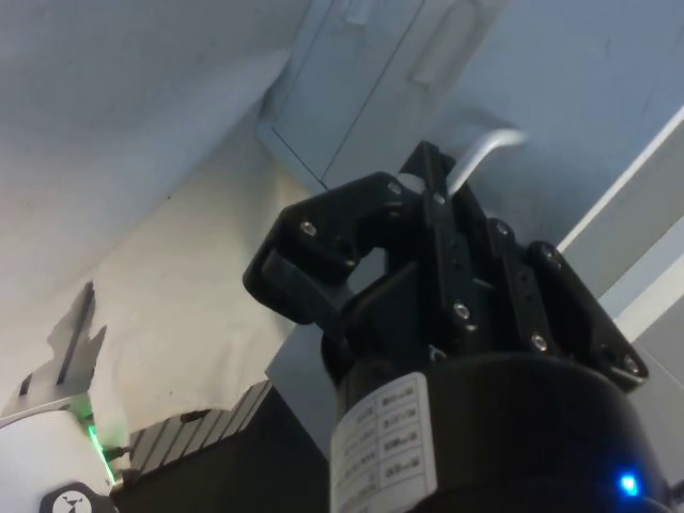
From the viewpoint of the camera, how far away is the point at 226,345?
89.7 cm

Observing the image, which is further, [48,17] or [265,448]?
[265,448]

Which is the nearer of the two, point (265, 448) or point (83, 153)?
point (83, 153)

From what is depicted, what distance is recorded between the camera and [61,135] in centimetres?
47.9

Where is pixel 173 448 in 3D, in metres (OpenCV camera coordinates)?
(-0.278, 0.295, 1.067)

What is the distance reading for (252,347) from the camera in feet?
3.122

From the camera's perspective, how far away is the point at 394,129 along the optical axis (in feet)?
1.639

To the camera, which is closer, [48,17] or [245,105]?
[48,17]

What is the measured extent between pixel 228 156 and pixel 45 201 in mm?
166

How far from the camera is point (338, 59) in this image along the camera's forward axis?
0.527 meters

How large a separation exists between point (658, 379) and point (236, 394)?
848 millimetres

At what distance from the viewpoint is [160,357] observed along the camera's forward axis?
0.812m

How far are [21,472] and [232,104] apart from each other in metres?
0.426

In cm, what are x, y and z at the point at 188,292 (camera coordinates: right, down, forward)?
(-17.8, 2.8, 74.4)

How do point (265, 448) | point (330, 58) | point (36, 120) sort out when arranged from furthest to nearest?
point (265, 448) > point (330, 58) > point (36, 120)

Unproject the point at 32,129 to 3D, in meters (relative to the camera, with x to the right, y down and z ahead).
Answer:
(-0.219, -0.097, 0.461)

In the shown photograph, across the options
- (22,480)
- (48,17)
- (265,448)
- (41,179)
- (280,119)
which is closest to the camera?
(48,17)

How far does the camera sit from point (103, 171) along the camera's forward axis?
525mm

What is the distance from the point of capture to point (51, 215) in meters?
0.527

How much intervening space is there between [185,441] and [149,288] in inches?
18.91

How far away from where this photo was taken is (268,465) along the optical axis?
3.909 ft

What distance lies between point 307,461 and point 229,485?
14.5 cm

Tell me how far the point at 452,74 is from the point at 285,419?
878 mm
